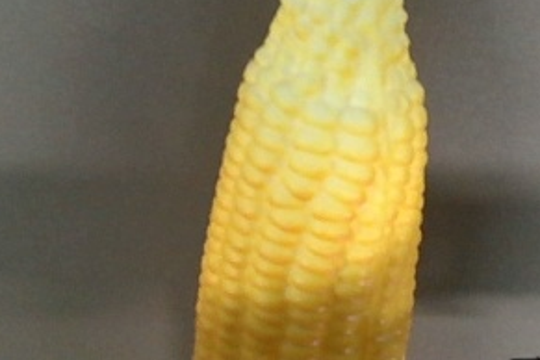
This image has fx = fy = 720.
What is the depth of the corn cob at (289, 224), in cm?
13.7
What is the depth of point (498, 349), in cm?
18.7
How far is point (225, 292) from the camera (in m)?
0.138
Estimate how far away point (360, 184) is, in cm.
12.3
